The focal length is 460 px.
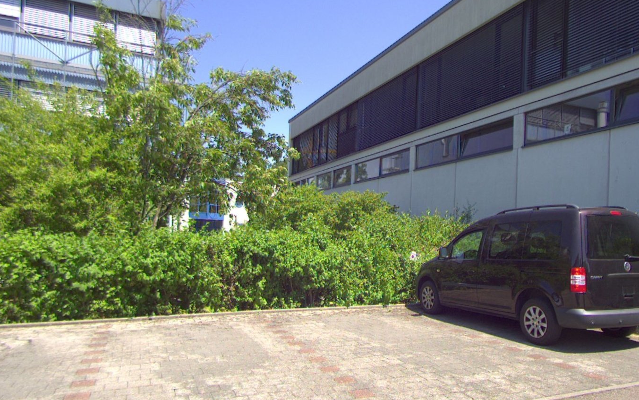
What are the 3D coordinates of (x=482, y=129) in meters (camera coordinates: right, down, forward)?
(5.41, -2.23, 15.25)

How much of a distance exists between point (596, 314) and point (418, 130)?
43.1 ft

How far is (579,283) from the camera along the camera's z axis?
5694 mm

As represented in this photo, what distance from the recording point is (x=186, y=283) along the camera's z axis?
8.25 meters

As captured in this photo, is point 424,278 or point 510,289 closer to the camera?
point 510,289

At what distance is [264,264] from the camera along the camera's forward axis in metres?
8.56

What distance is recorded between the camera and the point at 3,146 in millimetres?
8077

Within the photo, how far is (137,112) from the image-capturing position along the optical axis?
8.36 meters

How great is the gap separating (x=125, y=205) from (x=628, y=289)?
8.27 meters

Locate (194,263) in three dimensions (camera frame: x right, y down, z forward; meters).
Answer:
(-2.12, 1.04, 8.06)

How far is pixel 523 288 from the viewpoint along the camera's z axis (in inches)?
255

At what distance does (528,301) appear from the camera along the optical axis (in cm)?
620

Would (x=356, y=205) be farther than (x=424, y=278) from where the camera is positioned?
Yes

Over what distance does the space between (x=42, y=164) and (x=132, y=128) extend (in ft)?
6.27

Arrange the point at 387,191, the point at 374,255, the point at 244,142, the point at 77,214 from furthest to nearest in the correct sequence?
the point at 387,191
the point at 244,142
the point at 374,255
the point at 77,214

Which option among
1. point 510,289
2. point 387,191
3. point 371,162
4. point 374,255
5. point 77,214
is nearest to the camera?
point 510,289

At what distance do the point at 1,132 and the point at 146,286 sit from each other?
12.5 ft

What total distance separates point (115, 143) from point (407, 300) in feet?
21.8

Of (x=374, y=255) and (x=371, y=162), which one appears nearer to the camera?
(x=374, y=255)

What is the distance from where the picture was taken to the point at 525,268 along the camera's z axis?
6.29 metres

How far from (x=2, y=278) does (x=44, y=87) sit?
310cm

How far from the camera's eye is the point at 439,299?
8.27 metres

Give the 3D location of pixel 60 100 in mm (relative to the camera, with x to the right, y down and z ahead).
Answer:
(-4514, -1654, 8550)
